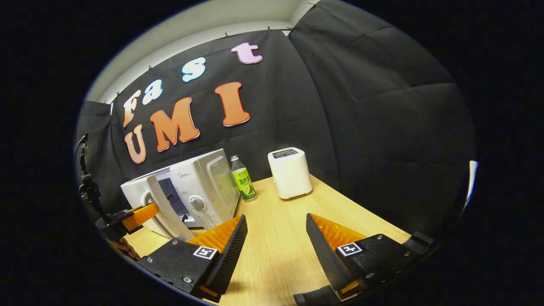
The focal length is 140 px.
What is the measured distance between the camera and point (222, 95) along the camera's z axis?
69.4 centimetres

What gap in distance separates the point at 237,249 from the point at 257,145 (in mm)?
711

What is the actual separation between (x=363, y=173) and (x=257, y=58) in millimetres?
1052

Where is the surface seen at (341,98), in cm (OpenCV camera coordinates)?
(38.0, -36.4, 61.2)

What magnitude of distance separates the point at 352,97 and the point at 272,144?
552 mm

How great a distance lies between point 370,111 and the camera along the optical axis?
1.572 feet

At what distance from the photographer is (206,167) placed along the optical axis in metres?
0.35

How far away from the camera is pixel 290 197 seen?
477 mm

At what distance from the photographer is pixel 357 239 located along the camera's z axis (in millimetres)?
72

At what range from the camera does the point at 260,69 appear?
69.1cm

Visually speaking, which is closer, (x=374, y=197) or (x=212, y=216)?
(x=212, y=216)

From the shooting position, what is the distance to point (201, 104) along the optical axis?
680mm

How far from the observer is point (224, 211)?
363 mm

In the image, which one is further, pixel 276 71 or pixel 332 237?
pixel 276 71

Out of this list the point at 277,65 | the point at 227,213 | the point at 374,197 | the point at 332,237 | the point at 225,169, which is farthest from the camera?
the point at 277,65

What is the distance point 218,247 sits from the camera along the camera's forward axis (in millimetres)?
74

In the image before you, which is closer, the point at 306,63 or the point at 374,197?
the point at 374,197

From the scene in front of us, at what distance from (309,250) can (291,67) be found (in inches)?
39.96

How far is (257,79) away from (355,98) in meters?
0.58

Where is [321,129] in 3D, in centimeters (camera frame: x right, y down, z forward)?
(30.1, -18.9, 78.2)

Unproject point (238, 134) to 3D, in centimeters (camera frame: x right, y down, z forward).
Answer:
(-20.0, -14.3, 75.2)

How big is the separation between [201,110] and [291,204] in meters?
0.75

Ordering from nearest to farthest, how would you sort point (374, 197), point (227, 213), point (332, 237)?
point (332, 237), point (227, 213), point (374, 197)
